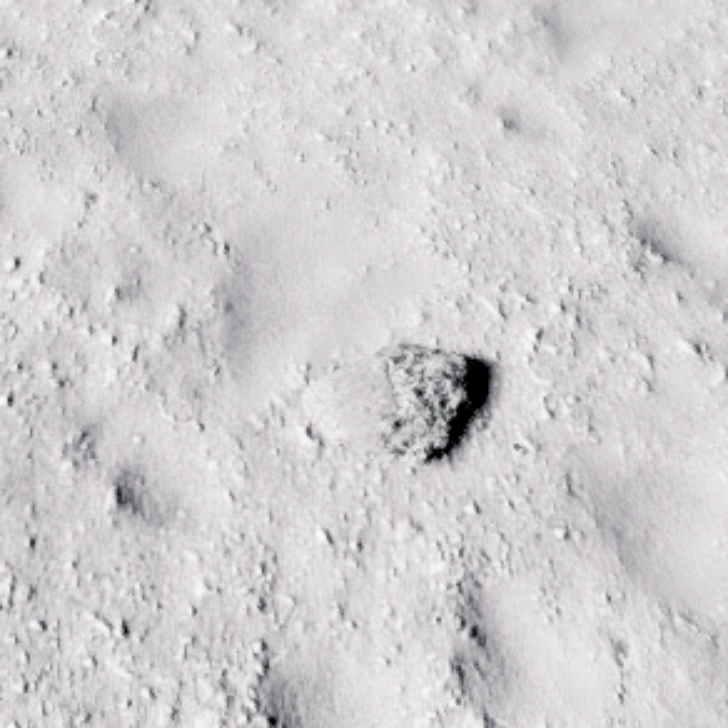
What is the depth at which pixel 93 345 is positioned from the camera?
4901mm

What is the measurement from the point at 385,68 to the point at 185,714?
485 centimetres

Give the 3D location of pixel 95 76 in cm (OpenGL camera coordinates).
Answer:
(-211, 225, -573)

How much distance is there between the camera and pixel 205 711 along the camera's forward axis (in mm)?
4305

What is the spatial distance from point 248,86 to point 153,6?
3.84ft

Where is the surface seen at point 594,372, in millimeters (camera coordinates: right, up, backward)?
(1472, 3, -5706)

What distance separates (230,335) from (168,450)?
0.85 metres

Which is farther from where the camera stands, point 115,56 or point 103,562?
point 115,56

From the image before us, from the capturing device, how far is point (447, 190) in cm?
607

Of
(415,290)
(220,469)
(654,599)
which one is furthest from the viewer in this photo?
(415,290)

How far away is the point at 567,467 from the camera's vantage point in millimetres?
5377

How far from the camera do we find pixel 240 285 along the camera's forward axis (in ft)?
17.5

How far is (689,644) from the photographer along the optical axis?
16.8 ft

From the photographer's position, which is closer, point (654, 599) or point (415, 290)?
point (654, 599)

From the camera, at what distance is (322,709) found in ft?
14.7

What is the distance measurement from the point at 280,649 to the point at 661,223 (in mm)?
4169

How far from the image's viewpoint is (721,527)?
546 cm

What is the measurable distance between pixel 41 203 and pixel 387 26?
11.2 feet

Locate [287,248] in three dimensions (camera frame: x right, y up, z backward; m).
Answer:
(-0.56, 0.83, -5.54)

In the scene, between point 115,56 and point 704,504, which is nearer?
point 704,504

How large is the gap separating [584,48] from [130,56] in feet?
13.1

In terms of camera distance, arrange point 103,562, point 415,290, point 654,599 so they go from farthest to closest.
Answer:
point 415,290 > point 654,599 > point 103,562

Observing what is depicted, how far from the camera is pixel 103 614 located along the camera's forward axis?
4.32 meters
